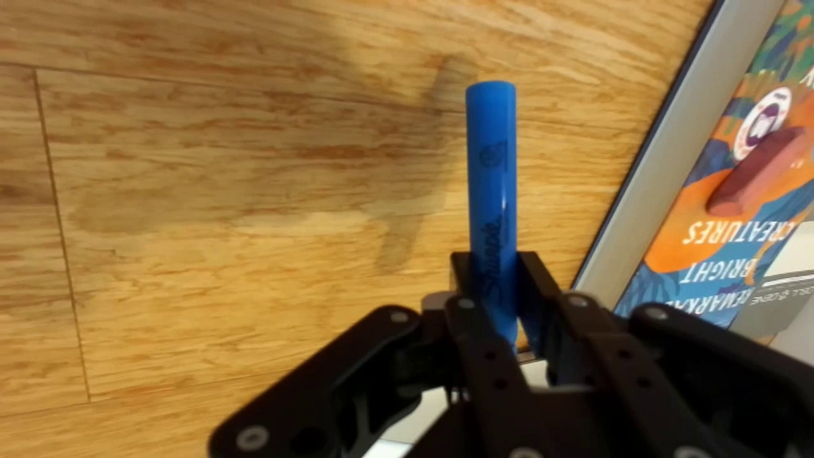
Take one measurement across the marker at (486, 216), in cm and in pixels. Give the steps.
Actual size ≈ 1.6 cm
Edge pixels: (469, 217), (516, 216)
Size in pixels = √((516 − 469)² + (217 − 216)²) = 47 px
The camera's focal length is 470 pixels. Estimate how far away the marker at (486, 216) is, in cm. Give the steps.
Depth = focal length × actual size / size in pixels = 470 × 1.6 / 47 = 16.0 cm
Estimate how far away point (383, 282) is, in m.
0.224
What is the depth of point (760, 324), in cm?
45.1
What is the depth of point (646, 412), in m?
0.078
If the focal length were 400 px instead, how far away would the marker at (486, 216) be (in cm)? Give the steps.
Depth = focal length × actual size / size in pixels = 400 × 1.6 / 47 = 13.6 cm
